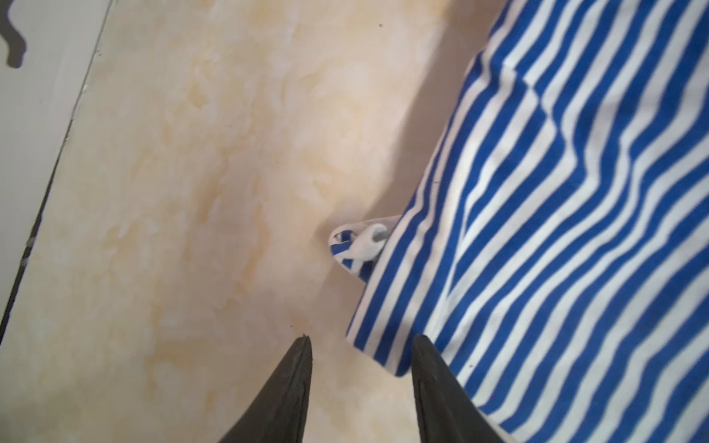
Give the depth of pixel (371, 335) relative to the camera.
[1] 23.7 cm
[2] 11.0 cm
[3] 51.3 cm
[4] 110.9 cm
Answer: 2
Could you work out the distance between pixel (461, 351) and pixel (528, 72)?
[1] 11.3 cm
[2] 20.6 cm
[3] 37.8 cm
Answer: 1
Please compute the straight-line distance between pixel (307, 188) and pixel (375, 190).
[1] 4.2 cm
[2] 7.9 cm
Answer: 1
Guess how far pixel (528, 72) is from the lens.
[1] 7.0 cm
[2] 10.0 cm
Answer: 2
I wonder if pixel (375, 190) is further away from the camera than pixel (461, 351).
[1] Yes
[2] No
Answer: 1
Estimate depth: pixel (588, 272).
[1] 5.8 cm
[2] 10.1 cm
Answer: 2
